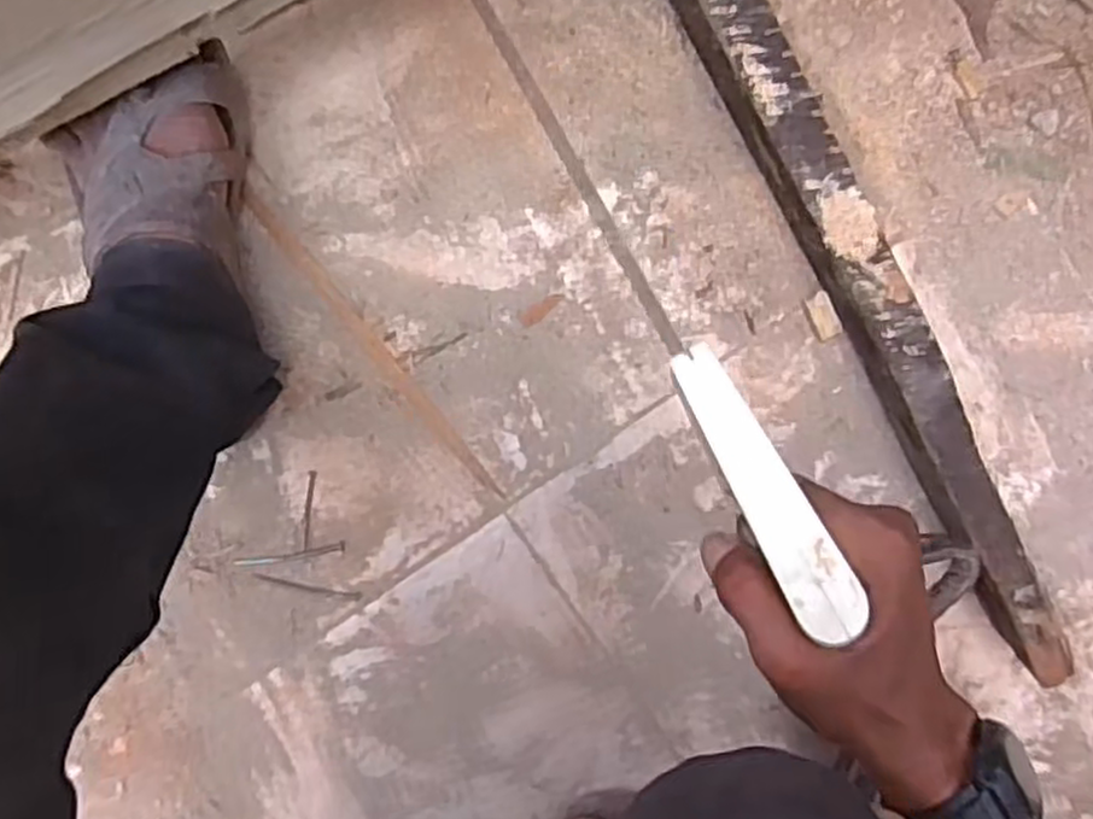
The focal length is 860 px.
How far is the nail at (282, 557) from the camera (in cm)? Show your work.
Endpoints: (234, 566), (346, 546)
Physical span ≈ 7.4 cm
Span in pixels = √((346 − 234)² + (566 − 546)²) = 114 px
Depth = focal length × physical span / span in pixels = 860 × 7.4 / 114 = 55.8 cm
